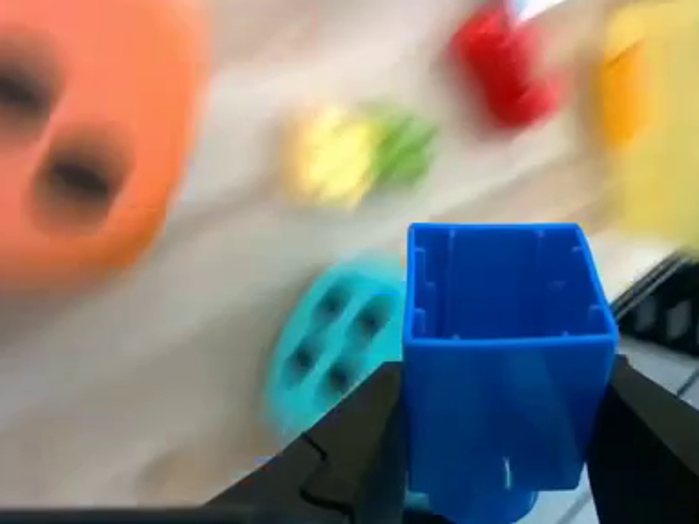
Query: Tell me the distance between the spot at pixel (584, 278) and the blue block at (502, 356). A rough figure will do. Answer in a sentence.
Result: Between the spot at pixel (584, 278) and the blue block at (502, 356), the distance is 2 cm.
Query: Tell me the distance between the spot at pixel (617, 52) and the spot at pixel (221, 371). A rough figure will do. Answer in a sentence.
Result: Between the spot at pixel (617, 52) and the spot at pixel (221, 371), the distance is 31 cm.
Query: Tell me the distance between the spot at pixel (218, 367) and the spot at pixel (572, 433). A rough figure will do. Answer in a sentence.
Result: Between the spot at pixel (218, 367) and the spot at pixel (572, 433), the distance is 19 cm.
